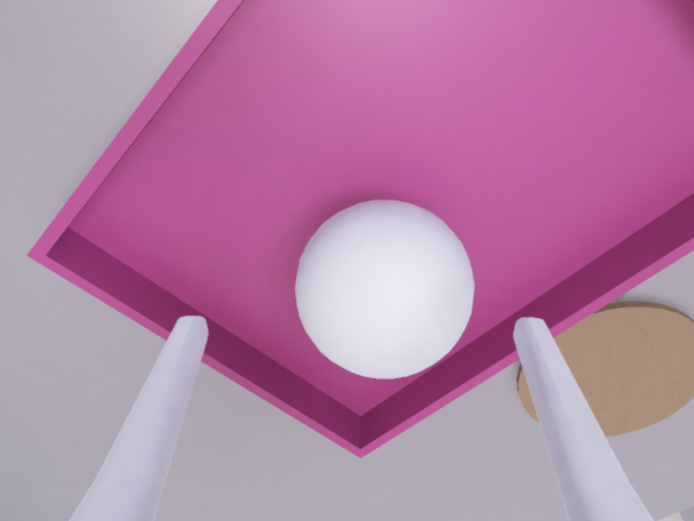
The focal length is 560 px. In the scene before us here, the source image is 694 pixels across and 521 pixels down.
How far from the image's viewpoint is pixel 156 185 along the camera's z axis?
0.744 feet

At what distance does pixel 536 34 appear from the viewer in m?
0.189

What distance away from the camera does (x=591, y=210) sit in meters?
0.228

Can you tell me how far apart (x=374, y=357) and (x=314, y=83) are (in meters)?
0.099

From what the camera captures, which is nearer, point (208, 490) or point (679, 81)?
point (679, 81)

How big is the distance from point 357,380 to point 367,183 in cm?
11.4

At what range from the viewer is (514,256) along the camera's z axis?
0.794 feet

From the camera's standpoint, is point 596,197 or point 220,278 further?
point 220,278

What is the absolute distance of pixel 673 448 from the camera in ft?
1.046

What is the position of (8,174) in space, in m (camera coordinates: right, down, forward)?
(-0.138, -0.035, 0.229)

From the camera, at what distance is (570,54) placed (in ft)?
0.632

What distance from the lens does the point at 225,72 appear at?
0.200m

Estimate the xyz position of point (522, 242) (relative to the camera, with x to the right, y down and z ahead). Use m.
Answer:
(0.075, -0.008, 0.238)

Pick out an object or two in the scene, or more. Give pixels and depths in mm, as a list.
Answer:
- coaster (632, 364): 276 mm
- tray (424, 115): 207 mm
- ball (384, 288): 178 mm

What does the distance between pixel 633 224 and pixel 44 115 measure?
0.238 meters

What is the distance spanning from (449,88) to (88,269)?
0.162 meters

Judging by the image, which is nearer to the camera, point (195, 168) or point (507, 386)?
point (195, 168)

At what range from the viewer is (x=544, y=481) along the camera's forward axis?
0.340m
